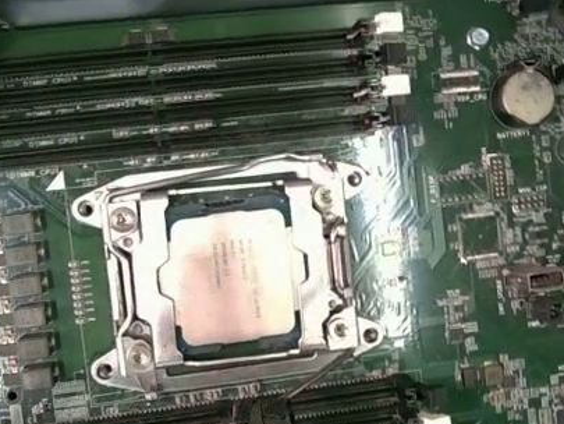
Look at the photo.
Work out how far the cpu near x=230, y=278 is from the surface at x=309, y=419. Report lengths in inches.
Straight line: 2.3 in.

What is the depth value of the surface at x=28, y=103? Report lengths in inches.
I'd estimate 7.0 in.

What depth would a depth sensor at the camera report for the surface at x=224, y=254? Report lengths in inches.
I'd say 7.3 in.

What's the range from the camera to the surface at x=309, y=419? Report lengths in inches.
The camera is 7.8 in from the surface at x=309, y=419.

I'd like the distance from the camera to the cpu near x=230, y=278. Report lengths in inches.
Around 7.4 in.

Please report the distance between the lens and the surface at x=502, y=420. Report lengths in inches.
8.5 in or so.

Estimate the distance between the camera and the surface at x=488, y=374. Report lengths in inches.
Close to 8.3 in.

